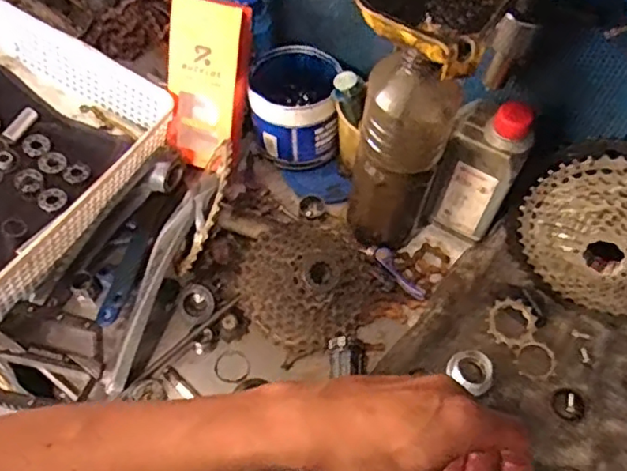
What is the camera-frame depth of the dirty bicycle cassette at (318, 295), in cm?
60.3
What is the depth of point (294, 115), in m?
0.642
